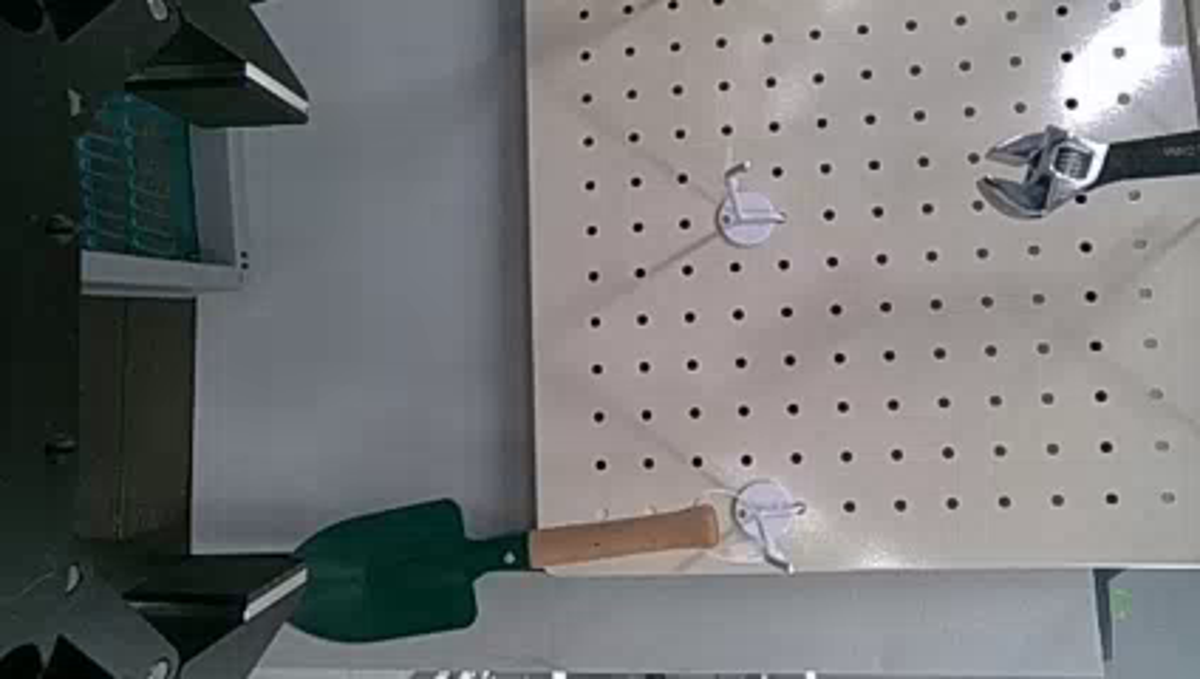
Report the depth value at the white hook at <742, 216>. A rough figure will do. 37 cm
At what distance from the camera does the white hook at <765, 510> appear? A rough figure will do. 36 cm
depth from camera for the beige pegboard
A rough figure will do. 37 cm
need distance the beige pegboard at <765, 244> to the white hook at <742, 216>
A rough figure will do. 2 cm
